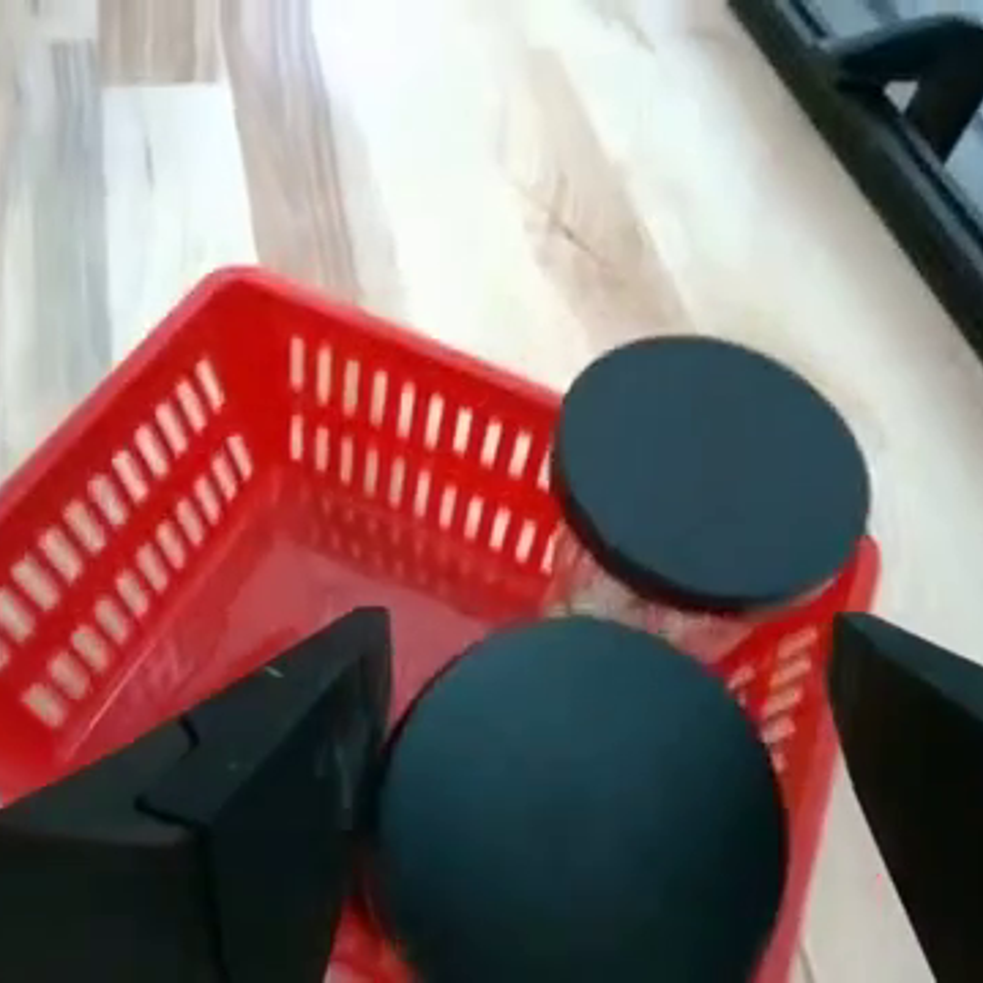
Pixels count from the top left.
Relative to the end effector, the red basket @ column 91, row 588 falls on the left.
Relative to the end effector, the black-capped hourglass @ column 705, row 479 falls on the right.
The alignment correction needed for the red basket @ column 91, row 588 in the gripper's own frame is 10 centimeters left and 3 centimeters down.
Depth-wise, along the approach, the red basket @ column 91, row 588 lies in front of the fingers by 7 centimeters.
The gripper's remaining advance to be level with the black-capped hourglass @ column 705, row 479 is 2 centimeters.
